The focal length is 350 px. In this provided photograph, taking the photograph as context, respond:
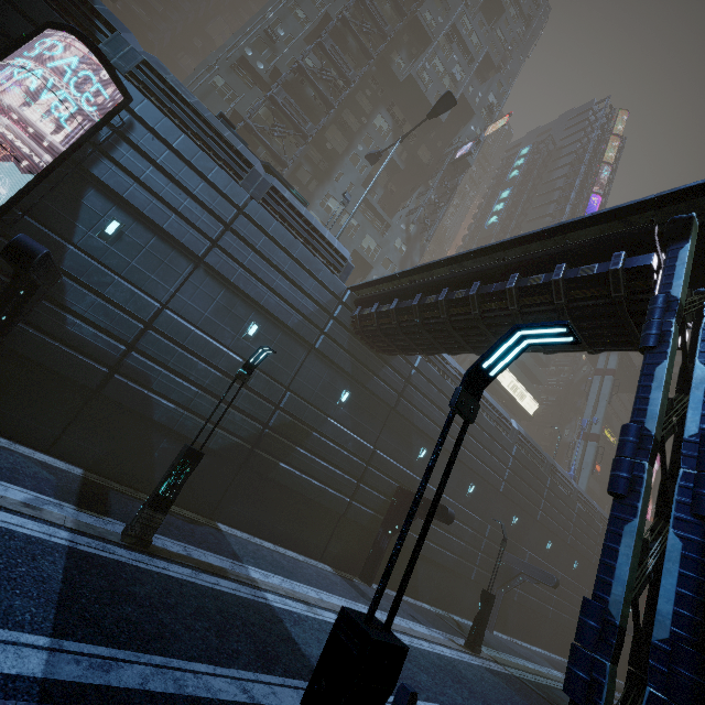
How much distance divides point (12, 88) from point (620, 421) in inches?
3200

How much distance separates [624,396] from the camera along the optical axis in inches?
2507

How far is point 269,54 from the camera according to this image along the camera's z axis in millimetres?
30719

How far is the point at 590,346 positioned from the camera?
34.1ft

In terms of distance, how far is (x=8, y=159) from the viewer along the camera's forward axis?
1085 centimetres

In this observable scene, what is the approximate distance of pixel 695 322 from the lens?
355 inches

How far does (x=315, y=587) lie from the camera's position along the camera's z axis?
12688mm

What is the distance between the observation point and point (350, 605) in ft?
42.3

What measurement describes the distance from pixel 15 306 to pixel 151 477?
22.7ft

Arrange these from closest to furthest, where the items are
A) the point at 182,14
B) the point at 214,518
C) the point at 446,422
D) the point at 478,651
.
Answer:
the point at 446,422 < the point at 214,518 < the point at 478,651 < the point at 182,14

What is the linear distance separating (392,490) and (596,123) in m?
77.9

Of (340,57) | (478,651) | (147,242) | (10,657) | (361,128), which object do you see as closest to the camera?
(10,657)

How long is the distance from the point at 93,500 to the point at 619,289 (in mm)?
14675

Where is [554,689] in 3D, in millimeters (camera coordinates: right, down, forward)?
(9874, 16439, 17219)

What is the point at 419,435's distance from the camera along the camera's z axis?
2078cm

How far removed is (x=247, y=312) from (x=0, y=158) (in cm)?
870

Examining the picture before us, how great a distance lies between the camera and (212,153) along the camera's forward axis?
47.5 feet

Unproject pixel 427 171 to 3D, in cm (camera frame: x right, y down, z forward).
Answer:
(898, -2156, 4194)

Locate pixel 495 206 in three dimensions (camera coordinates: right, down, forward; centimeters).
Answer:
(2486, -2544, 6144)

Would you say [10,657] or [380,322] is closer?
[10,657]

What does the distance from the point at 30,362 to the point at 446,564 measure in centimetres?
2296

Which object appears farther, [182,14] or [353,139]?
[182,14]

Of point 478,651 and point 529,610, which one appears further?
point 529,610
